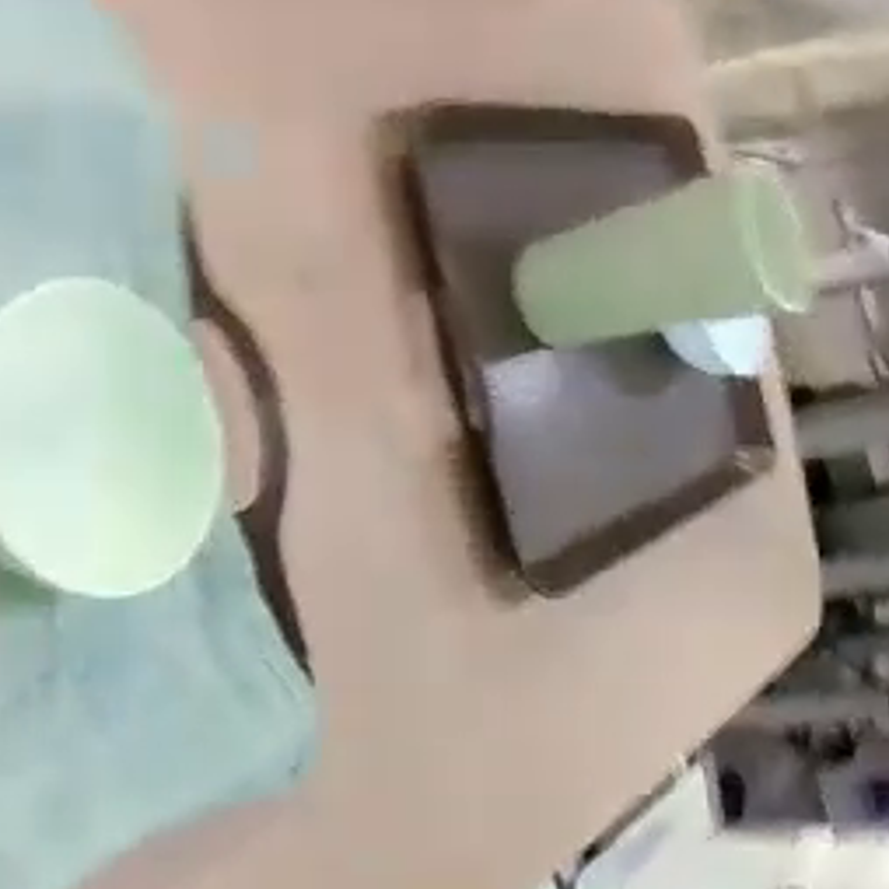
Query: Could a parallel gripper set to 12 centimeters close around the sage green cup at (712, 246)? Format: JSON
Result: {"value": true}
